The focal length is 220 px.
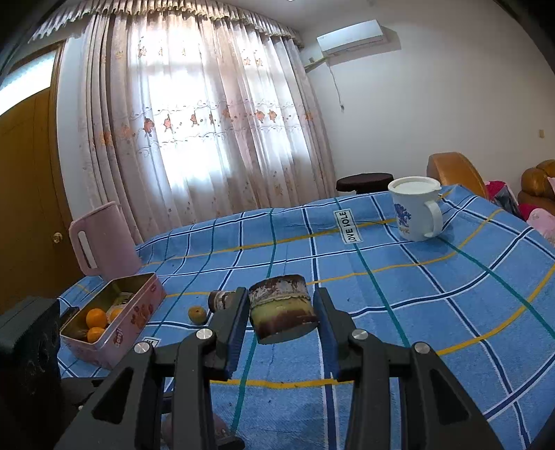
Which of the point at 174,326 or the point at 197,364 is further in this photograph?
the point at 174,326

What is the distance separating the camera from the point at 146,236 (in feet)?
3.507

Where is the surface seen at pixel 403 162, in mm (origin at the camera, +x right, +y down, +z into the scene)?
(1379, -715, 1998)

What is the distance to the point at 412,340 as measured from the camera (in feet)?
0.472

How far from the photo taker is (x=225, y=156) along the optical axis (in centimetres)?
148.0

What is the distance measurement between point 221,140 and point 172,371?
62.30 inches

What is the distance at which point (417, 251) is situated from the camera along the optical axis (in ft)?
0.941

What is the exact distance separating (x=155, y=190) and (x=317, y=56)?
2.438 metres

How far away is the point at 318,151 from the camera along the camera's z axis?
229.8cm

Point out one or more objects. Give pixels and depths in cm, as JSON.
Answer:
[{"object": "white mug", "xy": [415, 213], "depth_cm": 29.7}, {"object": "pink lid", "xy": [103, 239], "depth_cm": 43.3}, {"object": "pink tin", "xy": [138, 312], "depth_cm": 25.9}, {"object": "rusty cut fruit chunk", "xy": [283, 312], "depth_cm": 9.1}]

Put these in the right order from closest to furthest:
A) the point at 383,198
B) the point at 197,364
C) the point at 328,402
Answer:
the point at 197,364 < the point at 328,402 < the point at 383,198

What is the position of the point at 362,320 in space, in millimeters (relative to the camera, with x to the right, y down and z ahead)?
(88, 98, 193)

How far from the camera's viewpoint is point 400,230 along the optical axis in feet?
1.132

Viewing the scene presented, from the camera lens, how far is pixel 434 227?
26.9cm

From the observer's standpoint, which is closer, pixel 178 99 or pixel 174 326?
pixel 174 326

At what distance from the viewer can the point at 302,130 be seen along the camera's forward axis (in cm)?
209.3

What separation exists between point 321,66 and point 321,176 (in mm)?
1468

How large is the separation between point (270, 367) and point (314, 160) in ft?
7.341
